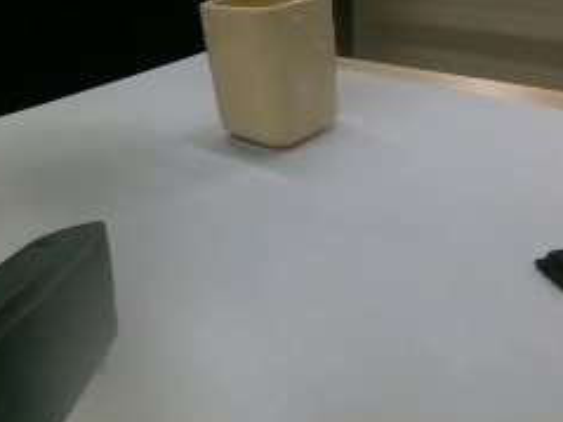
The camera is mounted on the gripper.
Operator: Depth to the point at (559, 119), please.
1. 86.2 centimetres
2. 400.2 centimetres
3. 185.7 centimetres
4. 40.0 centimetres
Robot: 4.
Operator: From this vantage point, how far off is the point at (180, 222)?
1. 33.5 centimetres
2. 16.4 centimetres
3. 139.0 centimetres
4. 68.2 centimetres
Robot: 1.
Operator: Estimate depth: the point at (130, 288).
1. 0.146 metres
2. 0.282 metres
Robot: 2.
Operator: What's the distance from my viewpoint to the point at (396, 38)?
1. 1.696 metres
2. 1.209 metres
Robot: 1.
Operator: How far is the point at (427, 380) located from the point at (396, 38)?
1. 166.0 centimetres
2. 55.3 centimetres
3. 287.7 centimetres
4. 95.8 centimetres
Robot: 1.
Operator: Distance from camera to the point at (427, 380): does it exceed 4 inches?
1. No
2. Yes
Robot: 2.
